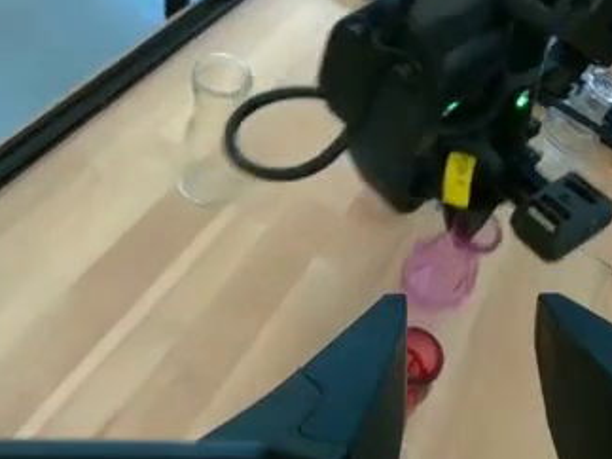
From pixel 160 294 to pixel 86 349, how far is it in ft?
0.22

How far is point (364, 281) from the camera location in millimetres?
567

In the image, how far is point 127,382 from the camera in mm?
486

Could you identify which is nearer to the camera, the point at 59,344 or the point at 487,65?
the point at 487,65

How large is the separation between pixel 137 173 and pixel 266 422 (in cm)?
54.1

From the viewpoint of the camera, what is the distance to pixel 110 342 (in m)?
0.50

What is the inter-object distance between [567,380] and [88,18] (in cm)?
194.5

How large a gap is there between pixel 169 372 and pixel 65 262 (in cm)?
12.3

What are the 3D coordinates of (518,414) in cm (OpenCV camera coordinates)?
(17.4, 15.2, 48.6)

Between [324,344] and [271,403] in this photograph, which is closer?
[271,403]

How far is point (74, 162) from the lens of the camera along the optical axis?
1.880 feet

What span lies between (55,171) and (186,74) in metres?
0.17

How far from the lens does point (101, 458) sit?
0.122 ft

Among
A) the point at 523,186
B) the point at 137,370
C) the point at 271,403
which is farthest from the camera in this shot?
the point at 137,370

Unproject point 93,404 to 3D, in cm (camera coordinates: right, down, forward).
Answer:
(-14.8, 12.5, 47.4)

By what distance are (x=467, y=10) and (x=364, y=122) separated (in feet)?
0.23

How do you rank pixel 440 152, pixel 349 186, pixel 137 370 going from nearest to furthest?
pixel 440 152 → pixel 137 370 → pixel 349 186

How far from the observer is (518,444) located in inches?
18.69

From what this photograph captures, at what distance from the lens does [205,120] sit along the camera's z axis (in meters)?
0.51

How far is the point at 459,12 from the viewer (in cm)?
23.3

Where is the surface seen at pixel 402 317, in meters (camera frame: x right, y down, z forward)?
(0.016, 0.014, 0.098)

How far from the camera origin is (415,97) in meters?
0.25

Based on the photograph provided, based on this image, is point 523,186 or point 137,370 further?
point 137,370
